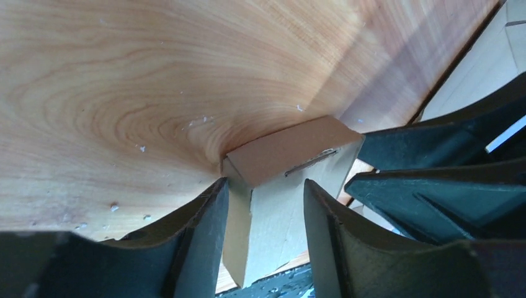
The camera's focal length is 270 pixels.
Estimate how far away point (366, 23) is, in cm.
14.8
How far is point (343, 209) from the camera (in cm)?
10.0
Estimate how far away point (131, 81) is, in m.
0.094
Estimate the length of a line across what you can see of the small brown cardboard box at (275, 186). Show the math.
Real size ≈ 12.4 cm
Edges: (227, 268), (315, 119)
Size in the image = √((315 - 227)² + (268 - 119)²) = 173 px
